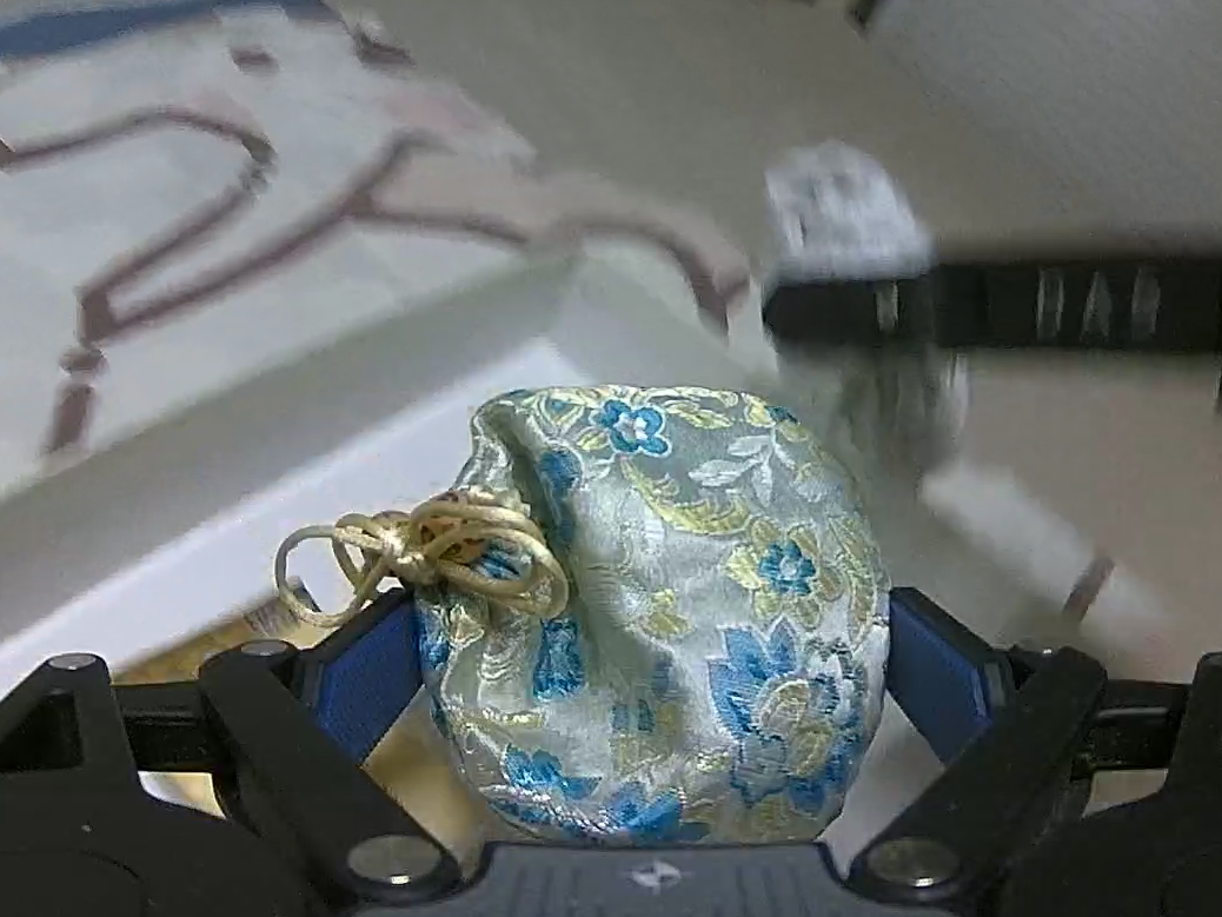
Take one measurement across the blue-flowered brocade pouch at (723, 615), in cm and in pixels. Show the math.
Physical size ~ 7.2 cm
Edge pixels: (419, 615), (887, 615)
Apparent size = 887 - 419 = 468 px
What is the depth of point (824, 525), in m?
0.131
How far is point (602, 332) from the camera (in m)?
0.325
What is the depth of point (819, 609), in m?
0.124
